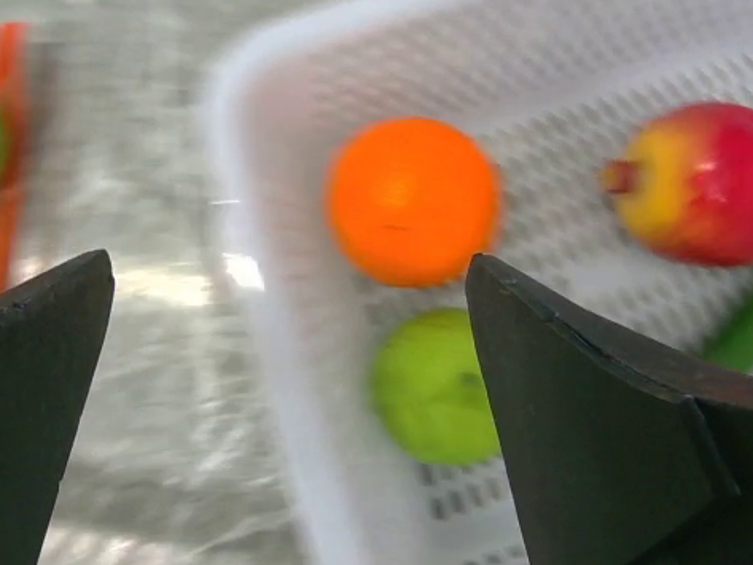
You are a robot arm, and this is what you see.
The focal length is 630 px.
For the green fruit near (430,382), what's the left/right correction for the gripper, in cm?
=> 5.3 cm right.
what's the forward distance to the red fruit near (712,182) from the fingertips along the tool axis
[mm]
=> 85 mm.
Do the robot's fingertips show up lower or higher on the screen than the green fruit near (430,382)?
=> Higher.
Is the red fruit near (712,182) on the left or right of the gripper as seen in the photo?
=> Right.
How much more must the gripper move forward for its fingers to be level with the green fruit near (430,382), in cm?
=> 1.8 cm.
